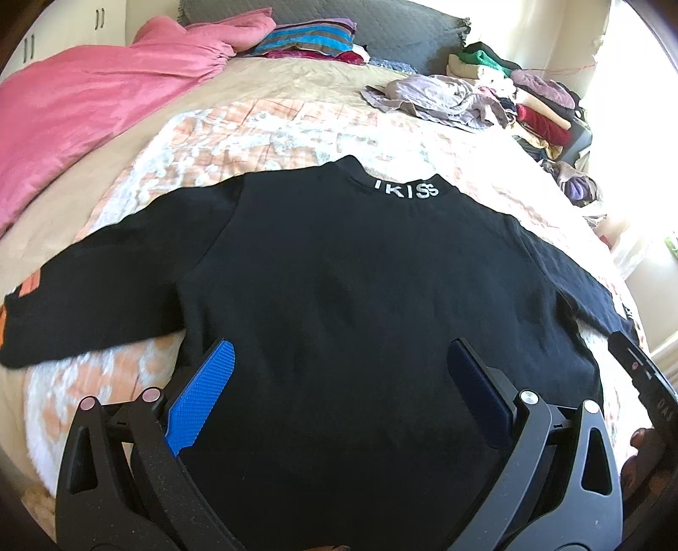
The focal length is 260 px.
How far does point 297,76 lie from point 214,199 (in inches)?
31.75

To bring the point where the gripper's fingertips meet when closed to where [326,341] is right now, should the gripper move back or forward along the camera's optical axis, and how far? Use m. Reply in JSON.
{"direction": "forward", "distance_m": 0.038}

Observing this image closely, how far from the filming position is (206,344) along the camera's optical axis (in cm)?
14.1

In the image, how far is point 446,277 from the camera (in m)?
0.23

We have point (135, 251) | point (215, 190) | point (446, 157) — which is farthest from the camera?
point (446, 157)

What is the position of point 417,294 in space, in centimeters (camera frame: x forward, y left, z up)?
(20.9, -6.5, -2.0)

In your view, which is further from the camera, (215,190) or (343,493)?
(215,190)

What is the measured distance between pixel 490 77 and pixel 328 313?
5.834 ft

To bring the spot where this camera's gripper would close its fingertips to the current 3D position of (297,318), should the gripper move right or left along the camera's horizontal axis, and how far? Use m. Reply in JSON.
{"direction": "left", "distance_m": 0.028}

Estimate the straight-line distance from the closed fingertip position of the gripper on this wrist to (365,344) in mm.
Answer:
48

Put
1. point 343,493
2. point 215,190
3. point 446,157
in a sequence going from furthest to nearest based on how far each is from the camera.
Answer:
1. point 446,157
2. point 215,190
3. point 343,493

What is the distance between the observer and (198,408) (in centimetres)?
7.3

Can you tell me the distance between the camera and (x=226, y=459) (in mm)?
103

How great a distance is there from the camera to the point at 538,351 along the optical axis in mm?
186

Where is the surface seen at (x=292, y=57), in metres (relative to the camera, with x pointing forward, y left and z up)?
(1.079, 0.258, 1.178)

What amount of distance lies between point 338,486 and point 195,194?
0.26 metres

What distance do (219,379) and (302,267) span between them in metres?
0.12

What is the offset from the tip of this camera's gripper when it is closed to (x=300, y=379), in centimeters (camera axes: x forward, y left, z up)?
(1.5, 2.3, -3.0)

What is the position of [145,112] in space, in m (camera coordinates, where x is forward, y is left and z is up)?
(0.430, 0.489, 0.398)

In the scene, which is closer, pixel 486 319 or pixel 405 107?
pixel 486 319

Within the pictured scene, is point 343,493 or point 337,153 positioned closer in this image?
point 343,493

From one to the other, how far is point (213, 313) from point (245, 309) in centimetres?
2.1

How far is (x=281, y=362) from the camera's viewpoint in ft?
0.49

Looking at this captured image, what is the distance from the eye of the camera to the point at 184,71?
518mm

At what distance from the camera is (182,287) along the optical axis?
155mm

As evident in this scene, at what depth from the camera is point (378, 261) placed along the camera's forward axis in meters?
0.22

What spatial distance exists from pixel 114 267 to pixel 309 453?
0.700 feet
